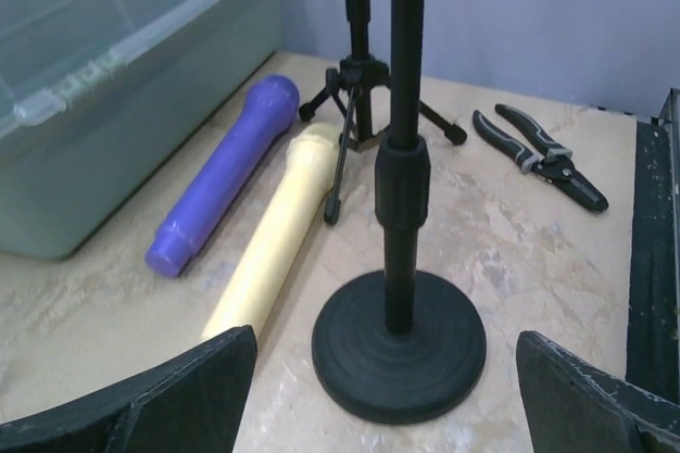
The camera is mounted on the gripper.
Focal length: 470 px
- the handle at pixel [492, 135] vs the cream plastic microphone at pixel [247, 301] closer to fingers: cream plastic microphone
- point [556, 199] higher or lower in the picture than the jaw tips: higher
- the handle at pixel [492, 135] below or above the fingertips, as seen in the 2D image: above
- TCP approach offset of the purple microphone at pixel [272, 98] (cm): 32.0
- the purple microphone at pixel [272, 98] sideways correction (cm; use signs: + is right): -11.8
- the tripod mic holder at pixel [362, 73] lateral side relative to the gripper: left
